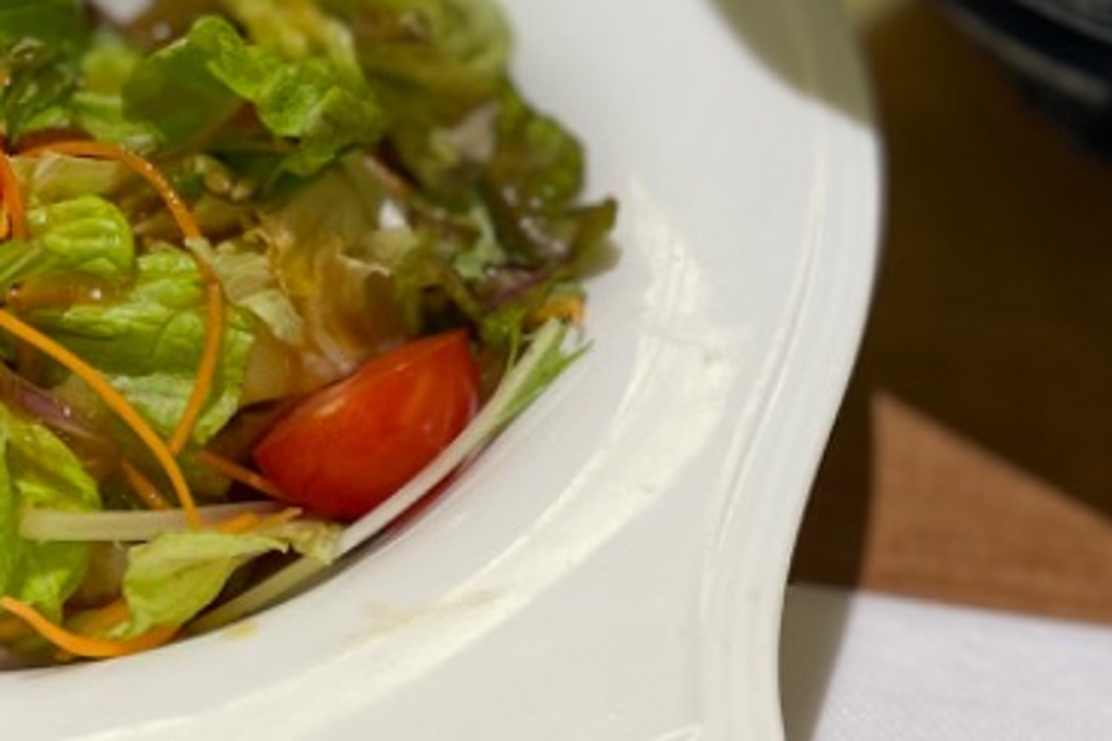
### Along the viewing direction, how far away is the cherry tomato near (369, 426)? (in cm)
33.9 centimeters

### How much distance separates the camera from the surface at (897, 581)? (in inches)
14.3 inches

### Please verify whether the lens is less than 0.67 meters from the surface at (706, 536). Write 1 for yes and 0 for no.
1

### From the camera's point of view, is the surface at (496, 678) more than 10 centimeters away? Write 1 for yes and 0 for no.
1

